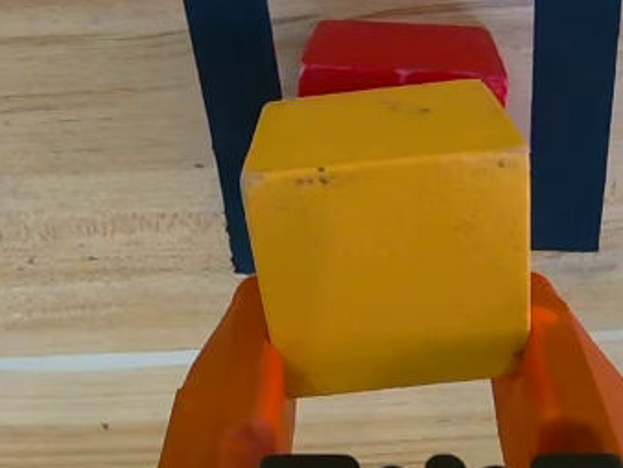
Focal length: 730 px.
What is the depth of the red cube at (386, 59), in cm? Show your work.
True span ≈ 3.9 cm
Opposite edges: (302, 56), (503, 65)
Span in pixels = √((503 - 302)² + (65 - 56)²) = 201 px
Depth = focal length · true span / span in pixels = 730 · 3.9 / 201 = 14.2 cm
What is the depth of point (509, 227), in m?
0.11
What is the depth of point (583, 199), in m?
0.19
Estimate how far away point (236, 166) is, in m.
0.19
